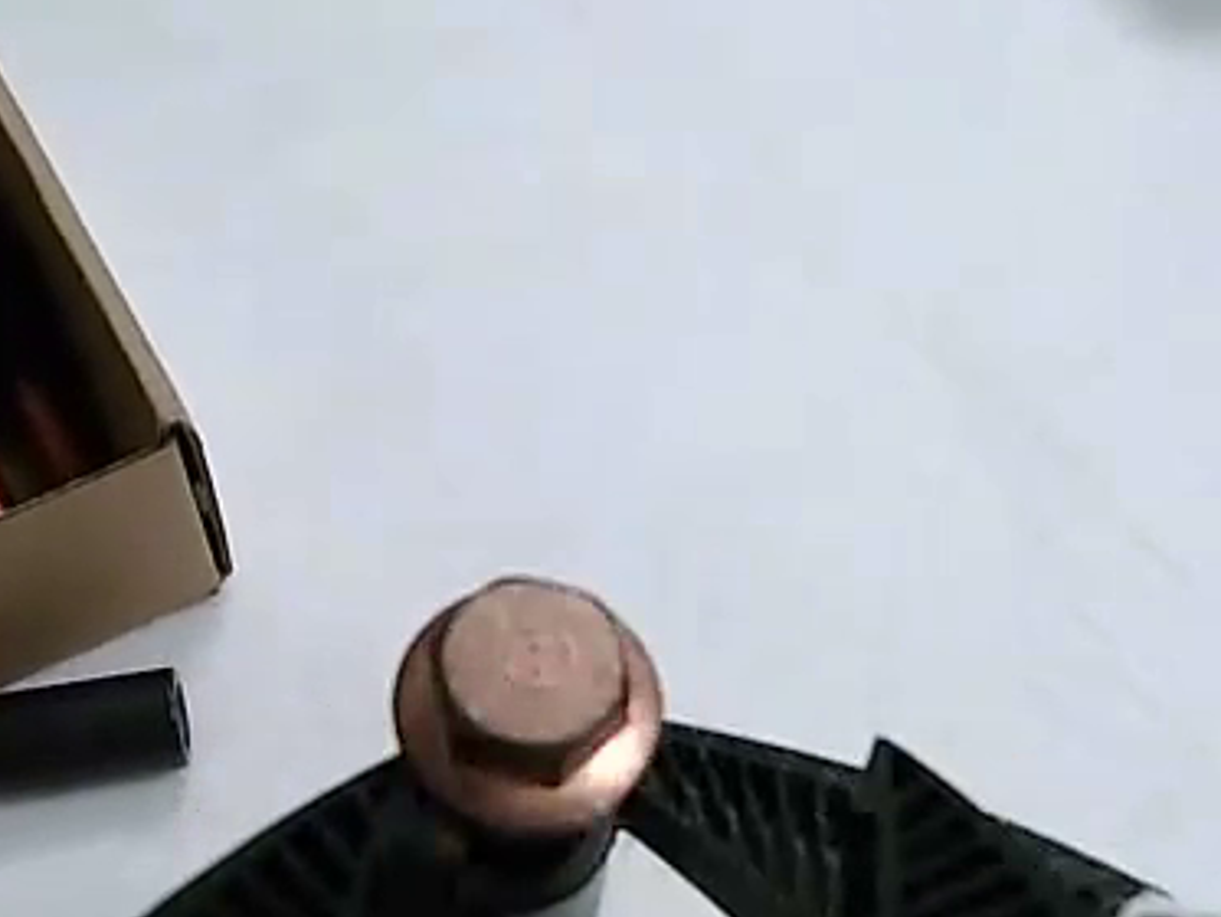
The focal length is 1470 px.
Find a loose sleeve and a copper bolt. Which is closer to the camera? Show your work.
Loose sleeve: pixel (76, 735), depth ≈ 26.1 cm
Copper bolt: pixel (531, 686), depth ≈ 11.3 cm
Compare the depths: 11.3 < 26.1
Closer to the camera: copper bolt
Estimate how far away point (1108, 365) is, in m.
0.329
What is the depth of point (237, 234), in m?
0.338
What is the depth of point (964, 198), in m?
0.354
